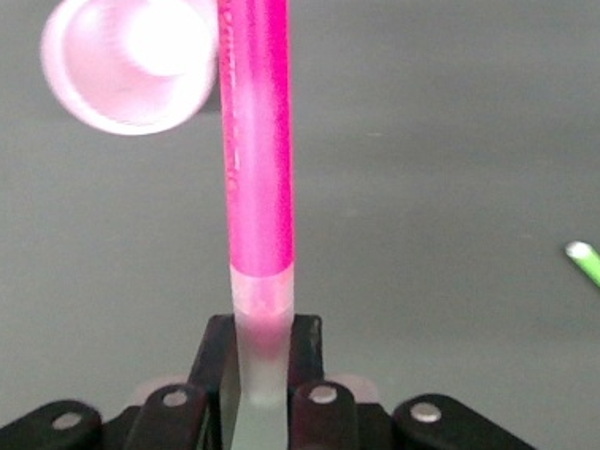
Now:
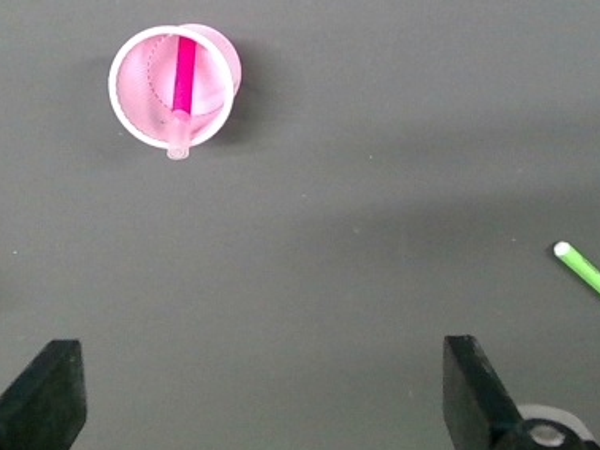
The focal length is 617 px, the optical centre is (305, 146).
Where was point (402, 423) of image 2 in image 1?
hidden
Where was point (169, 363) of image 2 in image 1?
[130, 335]
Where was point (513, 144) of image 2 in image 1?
[541, 133]
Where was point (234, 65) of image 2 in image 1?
[213, 20]
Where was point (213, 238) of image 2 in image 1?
[183, 210]
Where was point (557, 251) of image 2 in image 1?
[572, 251]
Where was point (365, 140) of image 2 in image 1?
[368, 114]
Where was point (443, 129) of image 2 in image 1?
[462, 109]
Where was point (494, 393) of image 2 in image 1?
on the gripper
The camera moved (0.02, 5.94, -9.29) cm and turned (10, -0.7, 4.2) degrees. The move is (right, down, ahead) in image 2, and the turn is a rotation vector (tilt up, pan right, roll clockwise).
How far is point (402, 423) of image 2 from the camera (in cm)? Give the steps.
Same point in image 1: hidden, so can't triangulate
Estimated depth ≈ 62.9 cm
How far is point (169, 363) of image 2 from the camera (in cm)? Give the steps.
Same point in image 1: (130, 335)
Lens distortion: small
With the camera's turn undone = (130, 335) rotated by (-10, 0.7, -4.2) degrees = (145, 473)
Disparity in y = 473 - 363 = 110 px
Pixels from centre = 473 - 146 = 327 px
Depth = (focal length * move down - pixels from centre * move ahead) / disparity = (617 * 5.94 - 327 * (-9.29)) / 110 = (3664.98 - (-3037.83)) / 110 = 6702.81 / 110 = 60.9 cm
